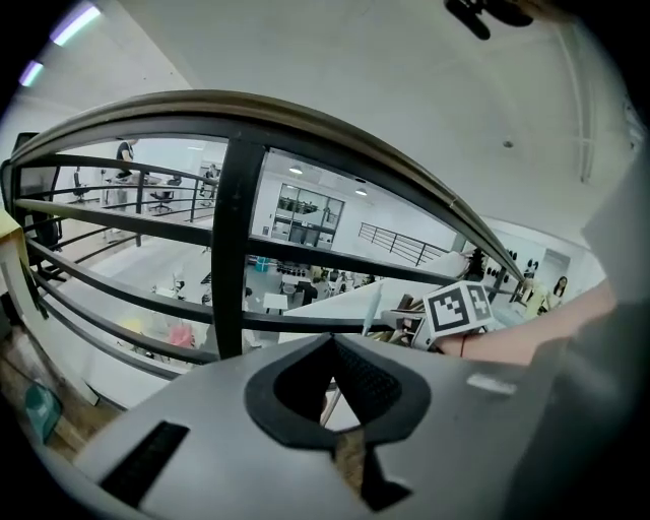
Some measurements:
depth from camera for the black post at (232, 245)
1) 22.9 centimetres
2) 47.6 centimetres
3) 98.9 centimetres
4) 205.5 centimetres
1
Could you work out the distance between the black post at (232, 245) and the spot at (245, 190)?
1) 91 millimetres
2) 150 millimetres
1
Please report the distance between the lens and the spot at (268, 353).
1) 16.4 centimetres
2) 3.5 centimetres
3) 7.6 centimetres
3
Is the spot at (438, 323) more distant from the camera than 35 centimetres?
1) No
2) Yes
1
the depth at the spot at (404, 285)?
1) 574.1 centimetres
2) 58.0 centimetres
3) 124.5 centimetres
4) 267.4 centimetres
4
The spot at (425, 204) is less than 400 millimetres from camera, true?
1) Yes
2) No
1
